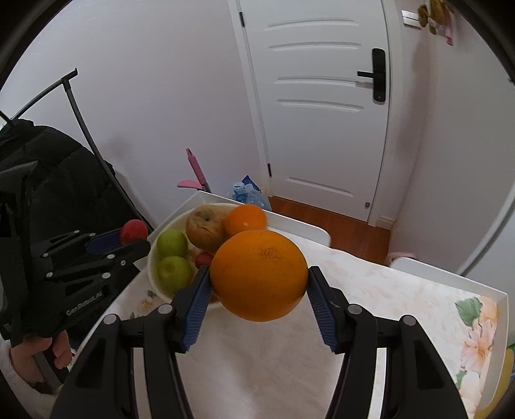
Query: With the origin at the large orange at [258, 269] and x increasing to the left in the image, is the red cherry tomato at [135, 230]'s x coordinate negative or positive?
Result: positive
Query: If someone said the red cherry tomato at [135, 230] is farther from the camera than the large orange at [258, 269], would they be wrong or right?
Result: right
Query: Want the bowl at [177, 223] farther from the image centre? Push it from which side, left or right?
Result: right
